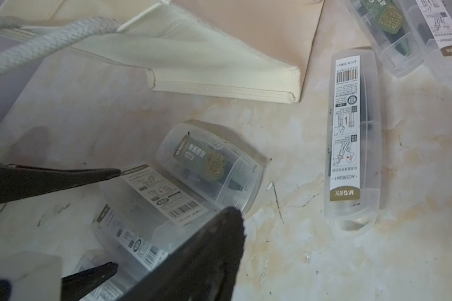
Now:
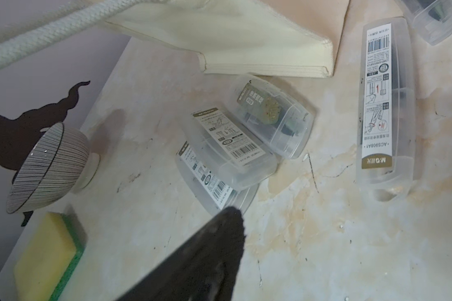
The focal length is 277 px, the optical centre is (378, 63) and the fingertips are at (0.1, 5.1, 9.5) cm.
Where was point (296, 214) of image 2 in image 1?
[259, 246]
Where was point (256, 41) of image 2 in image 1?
[217, 63]
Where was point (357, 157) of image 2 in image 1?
[324, 187]
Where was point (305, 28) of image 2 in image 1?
[273, 57]
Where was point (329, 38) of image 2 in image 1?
[296, 64]
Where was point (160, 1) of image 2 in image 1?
[117, 32]
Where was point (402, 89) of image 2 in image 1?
[369, 122]
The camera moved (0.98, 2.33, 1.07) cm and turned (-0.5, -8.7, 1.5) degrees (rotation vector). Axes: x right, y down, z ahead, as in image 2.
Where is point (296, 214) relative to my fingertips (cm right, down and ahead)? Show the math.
In image 1: (259, 246)
Lens distortion: small, but non-square pixels can throw off triangulation
Estimated depth: about 23.1 cm
Right of the camera: about -6.9 cm
Down from the camera: about 11.8 cm
From the fingertips = (right, down, depth) - fingertips = (-6.9, 11.8, 23.1) - (0.1, 5.1, 9.5) = (-7.0, 6.7, 13.6) cm
Between the fingers? no
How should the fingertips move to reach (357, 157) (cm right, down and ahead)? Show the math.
In image 1: (324, 187)
Lens distortion: small
With the camera's turn undone = (324, 187) rotated by (0.5, 8.7, -1.5) degrees = (370, 183)
Parallax in y = 183 - 157 = 26 px
Pixels from centre = 183 - 63 = 120 px
Depth = (focal length * move down - pixels from centre * move ahead) / parallax = (277 * 2.33 - 120 * 1.07) / 26 = (645.41 - 128.4) / 26 = 517.01 / 26 = 19.9 cm
Right of the camera: about -1.5 cm
Down from the camera: about 6.3 cm
From the fingertips = (right, down, depth) - fingertips = (-1.5, 6.3, 19.9) - (0.1, 5.1, 9.5) = (-1.6, 1.2, 10.4) cm
Between the fingers? no
